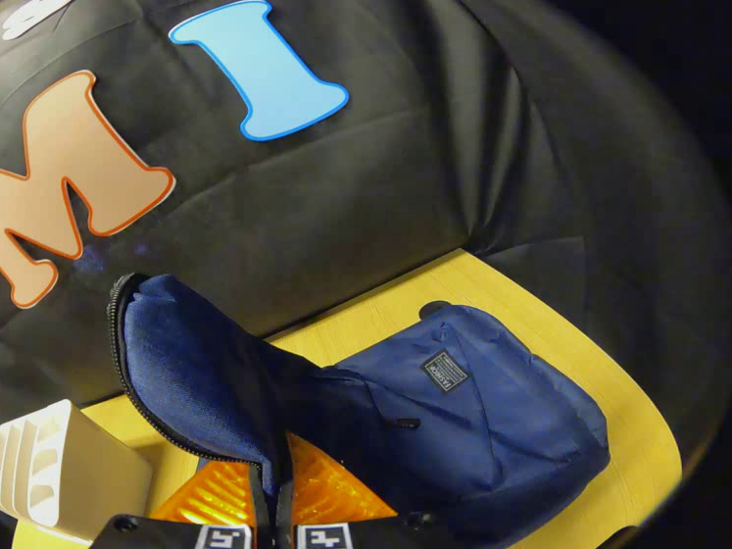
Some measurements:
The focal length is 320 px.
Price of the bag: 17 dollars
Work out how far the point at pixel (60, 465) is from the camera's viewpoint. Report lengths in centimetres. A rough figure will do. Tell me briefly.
Around 15 cm.
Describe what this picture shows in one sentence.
An orange-fingered gripper holds the open, zippered flap of a dark blue bag on a light wooden surface, with a white slotted container to the left and a black cloth with colourful letters behind.
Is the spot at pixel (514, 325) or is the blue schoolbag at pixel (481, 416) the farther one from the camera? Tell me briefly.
Probably the spot at pixel (514, 325).
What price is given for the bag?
The bag's price is given as 17 dollars.
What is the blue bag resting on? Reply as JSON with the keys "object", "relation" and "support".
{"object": "blue bag", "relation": "on", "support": "light wooden surface"}
